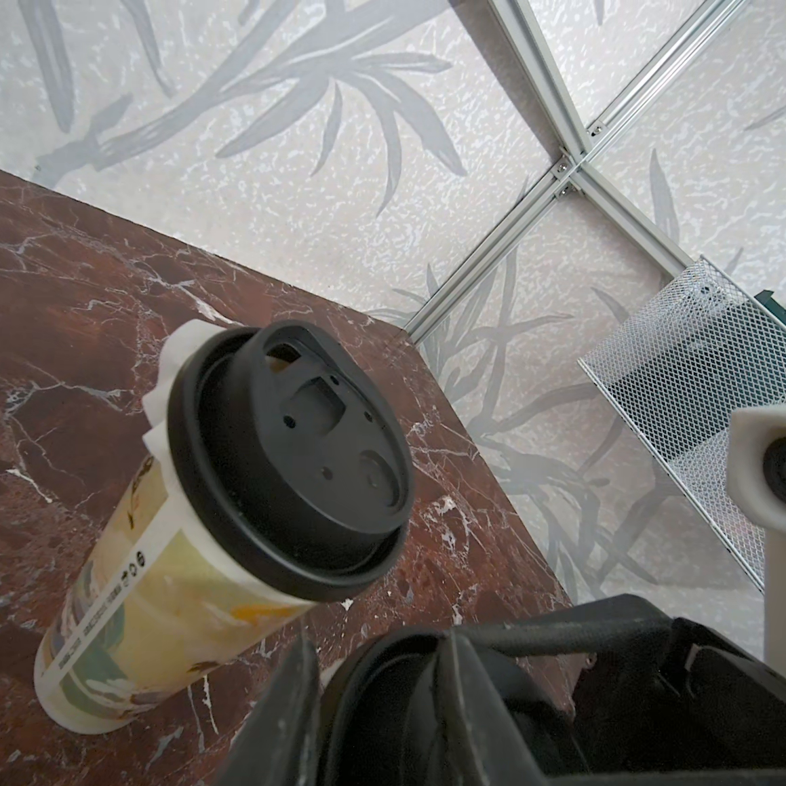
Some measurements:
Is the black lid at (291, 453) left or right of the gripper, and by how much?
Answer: 2.2 cm left
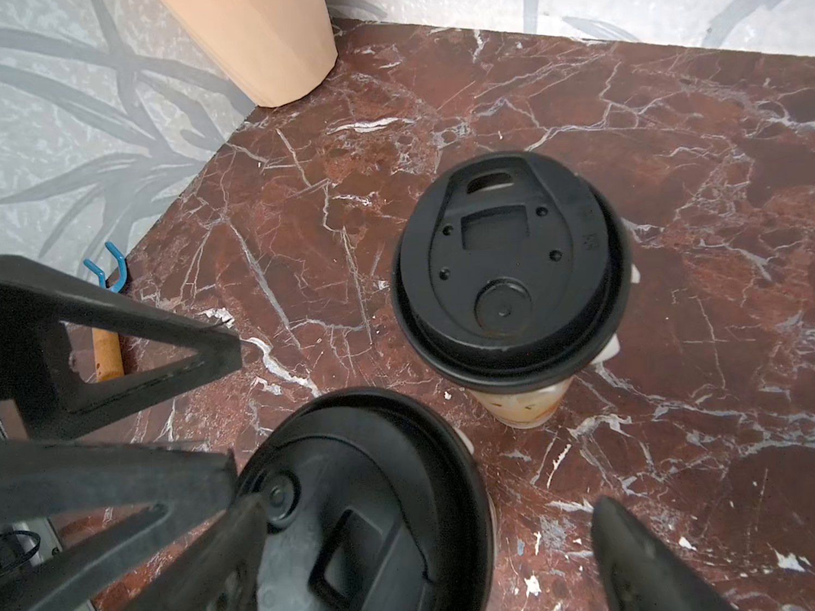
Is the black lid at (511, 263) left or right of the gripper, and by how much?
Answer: 2.9 cm right
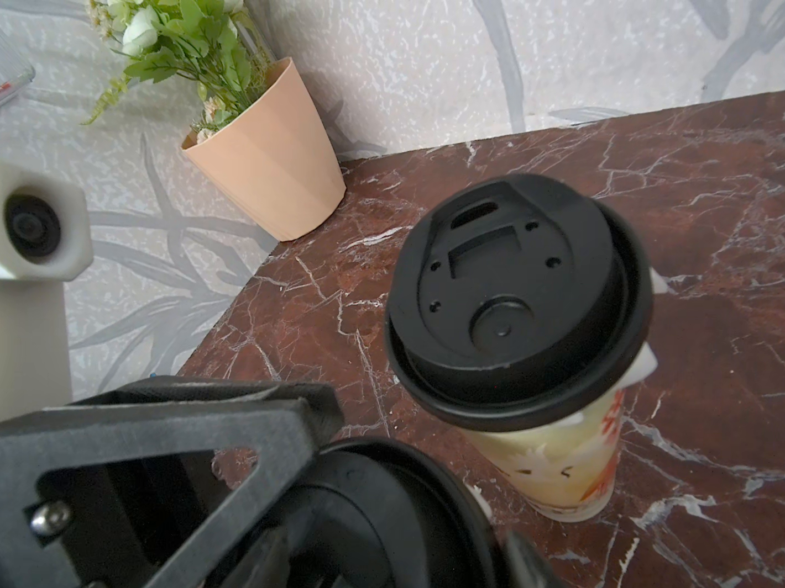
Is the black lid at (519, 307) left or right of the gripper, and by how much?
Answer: 3.8 cm right
